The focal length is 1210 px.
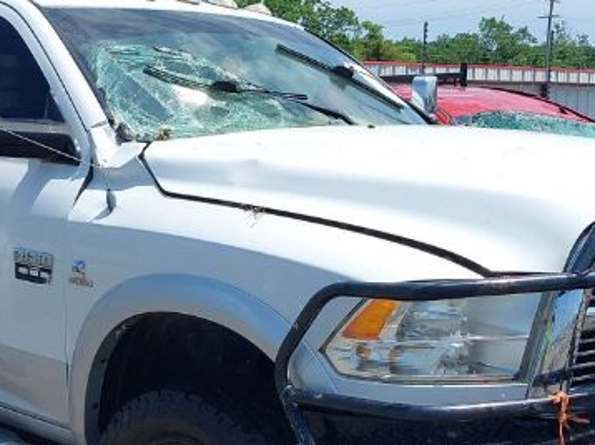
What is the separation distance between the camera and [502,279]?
2.87 metres

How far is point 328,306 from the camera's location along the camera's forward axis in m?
3.04

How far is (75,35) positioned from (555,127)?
19.9ft

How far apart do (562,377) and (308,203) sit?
0.86 metres

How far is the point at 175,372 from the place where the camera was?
3.83 meters

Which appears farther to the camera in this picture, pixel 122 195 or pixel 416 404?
pixel 122 195

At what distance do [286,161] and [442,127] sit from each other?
45.4 inches

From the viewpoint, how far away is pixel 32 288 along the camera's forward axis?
3.95 meters

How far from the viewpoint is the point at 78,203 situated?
3854 millimetres

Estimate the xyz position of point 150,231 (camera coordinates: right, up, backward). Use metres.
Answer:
(-0.44, -0.03, -3.57)

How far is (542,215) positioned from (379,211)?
1.42 ft

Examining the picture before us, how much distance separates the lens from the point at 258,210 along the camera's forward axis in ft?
11.3

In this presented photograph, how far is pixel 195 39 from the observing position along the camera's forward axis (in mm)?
4596

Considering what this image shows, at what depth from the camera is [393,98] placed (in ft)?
16.9

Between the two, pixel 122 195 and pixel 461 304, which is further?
pixel 122 195

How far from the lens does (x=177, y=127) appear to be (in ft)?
13.3

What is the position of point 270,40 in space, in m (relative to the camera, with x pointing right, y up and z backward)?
(-0.11, 0.73, -4.94)

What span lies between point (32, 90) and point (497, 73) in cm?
2084

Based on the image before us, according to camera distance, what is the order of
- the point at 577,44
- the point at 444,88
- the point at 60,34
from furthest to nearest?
the point at 577,44, the point at 444,88, the point at 60,34

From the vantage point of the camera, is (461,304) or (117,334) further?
(117,334)

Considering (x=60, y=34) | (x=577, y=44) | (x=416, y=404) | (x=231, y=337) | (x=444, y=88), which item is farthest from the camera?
(x=577, y=44)

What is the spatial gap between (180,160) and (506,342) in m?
1.25

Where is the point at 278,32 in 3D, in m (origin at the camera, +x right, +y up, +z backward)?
(-0.08, 0.79, -5.16)
